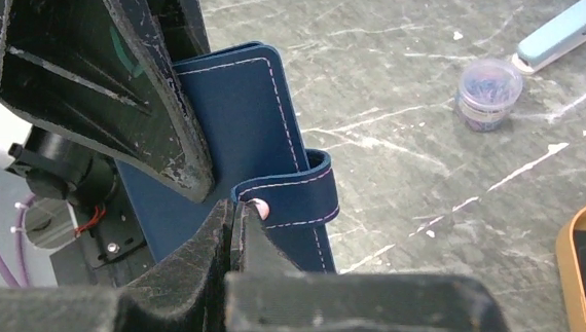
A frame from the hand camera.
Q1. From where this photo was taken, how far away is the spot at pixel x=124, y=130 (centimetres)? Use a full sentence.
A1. The camera is separated from the spot at pixel x=124, y=130 by 15.3 cm.

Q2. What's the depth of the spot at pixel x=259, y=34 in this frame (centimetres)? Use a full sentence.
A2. The distance from the camera to the spot at pixel x=259, y=34 is 61.7 cm.

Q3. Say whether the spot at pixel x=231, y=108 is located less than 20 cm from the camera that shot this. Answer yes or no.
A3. yes

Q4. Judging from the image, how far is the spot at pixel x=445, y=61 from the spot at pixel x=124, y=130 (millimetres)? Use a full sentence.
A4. As the crow flies, the spot at pixel x=445, y=61 to the spot at pixel x=124, y=130 is 487 mm.

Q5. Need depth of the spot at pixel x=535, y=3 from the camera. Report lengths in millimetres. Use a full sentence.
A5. In camera coordinates, the spot at pixel x=535, y=3 has a depth of 576 mm.

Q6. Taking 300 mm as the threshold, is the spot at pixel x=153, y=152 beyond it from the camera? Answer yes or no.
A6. no

